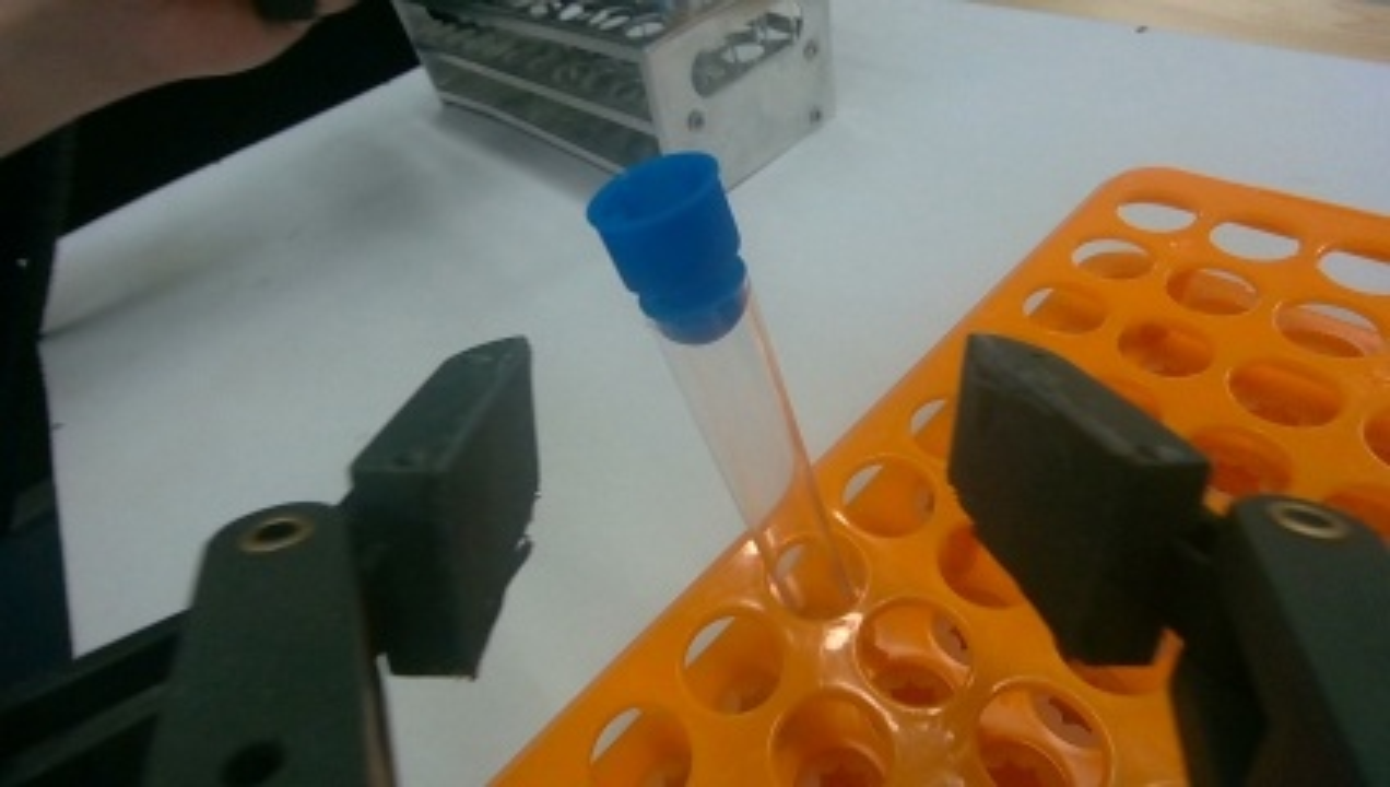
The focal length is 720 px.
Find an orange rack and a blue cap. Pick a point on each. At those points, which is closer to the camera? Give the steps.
Orange rack: pixel (1247, 329), depth ≈ 15.1 cm
Blue cap: pixel (690, 247), depth ≈ 8.0 cm
Compare the depths: 8.0 < 15.1
Closer to the camera: blue cap
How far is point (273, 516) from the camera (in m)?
0.070
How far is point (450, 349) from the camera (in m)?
0.285
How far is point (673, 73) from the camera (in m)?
0.272
